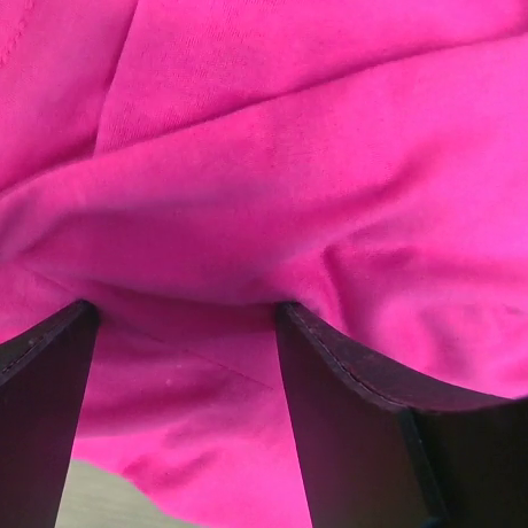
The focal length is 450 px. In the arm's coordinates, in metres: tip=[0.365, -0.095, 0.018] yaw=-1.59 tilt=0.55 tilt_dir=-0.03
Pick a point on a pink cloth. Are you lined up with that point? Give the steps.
Pink cloth: at (185, 154)
Spot straight below the gripper: (185, 307)
Gap right in the image ~ 0.001 m
Gap up in the image ~ 0.051 m
Image right, in the arm's axes = (cos(yaw), sin(yaw)) = (cos(-1.59), sin(-1.59)) = (-0.019, -1.000)
Image up, in the arm's axes = (-sin(yaw), cos(yaw)) = (1.000, -0.019)
Move = gap right * image right + gap up * image up = 0.001 * (-0.019, -1.000) + 0.051 * (1.000, -0.019) = (0.051, -0.002) m
Goal = tip + move = (0.365, -0.095) + (0.051, -0.002) = (0.416, -0.097) m
Distance to move = sqrt(0.051**2 + (-0.002)**2) = 0.051 m
Lined up (within 0.02 m)? 0.051 >= 0.02, so no
